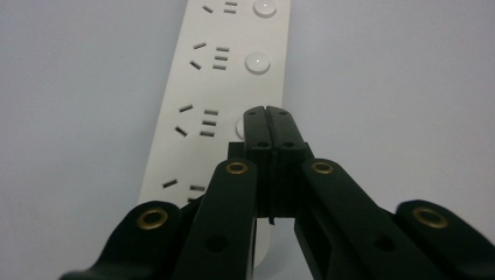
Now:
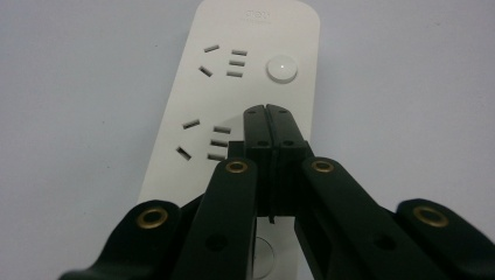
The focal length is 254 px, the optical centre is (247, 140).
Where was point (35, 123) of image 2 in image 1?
[63, 58]
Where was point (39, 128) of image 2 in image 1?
[66, 63]
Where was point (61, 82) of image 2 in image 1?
[81, 26]
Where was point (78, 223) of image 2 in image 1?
[109, 130]
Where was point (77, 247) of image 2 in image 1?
[110, 147]
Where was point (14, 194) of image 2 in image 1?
[53, 111]
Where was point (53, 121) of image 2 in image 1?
[78, 57]
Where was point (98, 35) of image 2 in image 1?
out of view
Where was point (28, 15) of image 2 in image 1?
out of view
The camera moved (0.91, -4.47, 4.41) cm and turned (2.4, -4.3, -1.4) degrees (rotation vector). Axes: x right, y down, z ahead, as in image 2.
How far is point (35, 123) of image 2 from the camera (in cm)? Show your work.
Same point in image 1: (63, 58)
Lens distortion: small
Corrected for the turn = (63, 58) rotated by (-2.4, 4.3, 1.4) degrees = (94, 69)
Shift in x = 94 − 35 = 59 px
Pixels from centre = 94 − 247 = -153 px
Depth = (focal length × move right − pixels from centre × move ahead) ÷ shift = (254 × 0.91 − (-153) × 4.41) ÷ 59 = (231.14 − (-674.73)) ÷ 59 = 905.87 ÷ 59 = 15.4 cm
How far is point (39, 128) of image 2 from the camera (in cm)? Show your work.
Same point in image 1: (66, 63)
Lens distortion: small
Corrected for the turn = (66, 63) rotated by (-2.4, 4.3, 1.4) degrees = (97, 74)
Shift in x = 97 − 39 = 58 px
Pixels from centre = 97 − 247 = -150 px
Depth = (focal length × move right − pixels from centre × move ahead) ÷ shift = (254 × 0.91 − (-150) × 4.41) ÷ 58 = (231.14 − (-661.5)) ÷ 58 = 892.64 ÷ 58 = 15.4 cm
